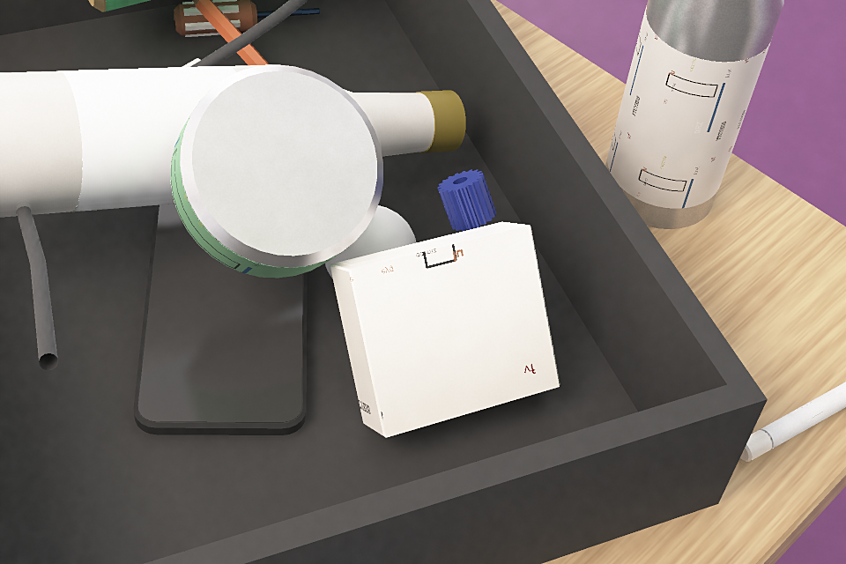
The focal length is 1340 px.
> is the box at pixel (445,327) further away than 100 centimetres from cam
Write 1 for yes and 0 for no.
0
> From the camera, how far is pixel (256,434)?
56.5 centimetres.
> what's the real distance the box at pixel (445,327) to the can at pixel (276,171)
9.4 centimetres.
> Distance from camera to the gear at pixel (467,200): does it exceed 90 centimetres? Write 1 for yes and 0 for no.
0
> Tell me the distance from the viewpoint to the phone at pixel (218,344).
58.7 centimetres.
